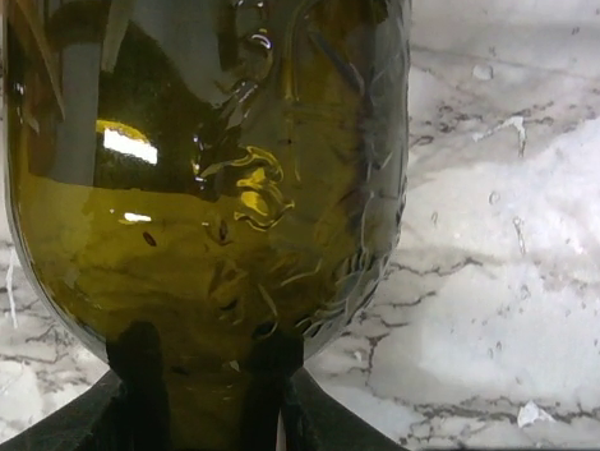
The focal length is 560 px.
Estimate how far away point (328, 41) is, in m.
0.087
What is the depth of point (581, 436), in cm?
17.1
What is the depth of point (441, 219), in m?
0.178
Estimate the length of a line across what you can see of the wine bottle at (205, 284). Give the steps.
True size ≈ 6.4 cm
Edges: (37, 284), (375, 284)
Size in pixels = 375 - 37 = 338 px
